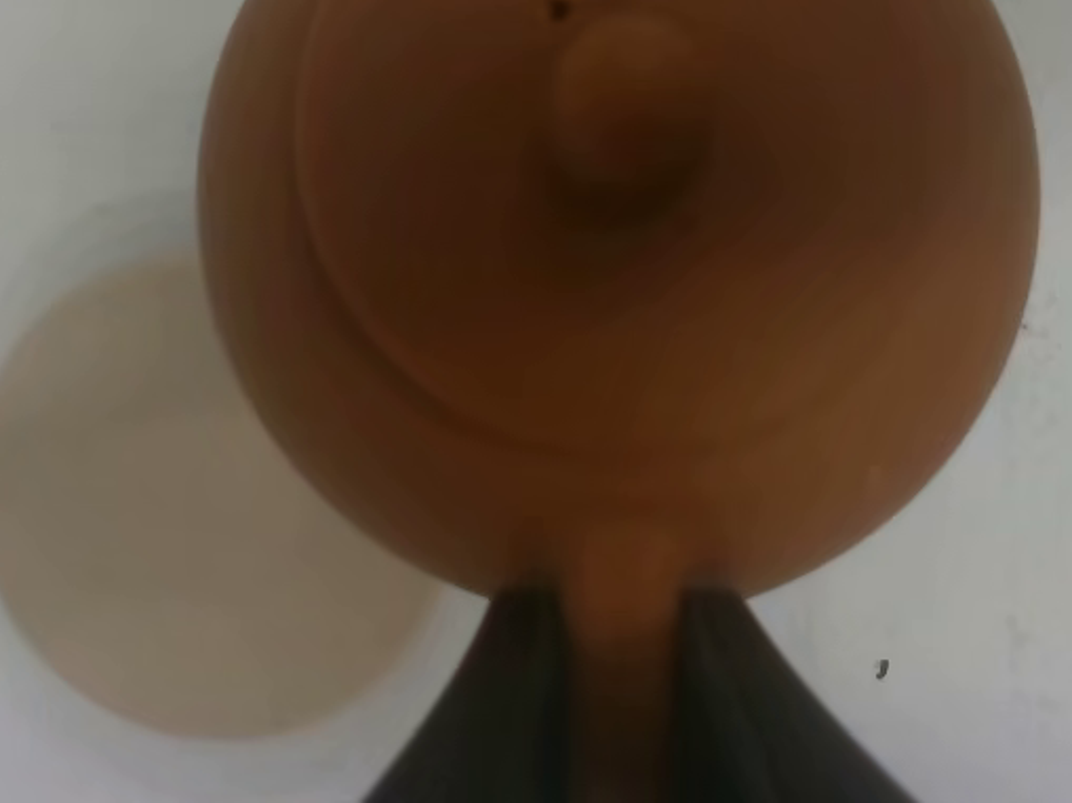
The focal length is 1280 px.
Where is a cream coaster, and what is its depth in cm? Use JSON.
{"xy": [171, 511], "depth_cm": 28.4}
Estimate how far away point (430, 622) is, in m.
0.285
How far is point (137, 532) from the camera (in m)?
0.286
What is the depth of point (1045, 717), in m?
0.270
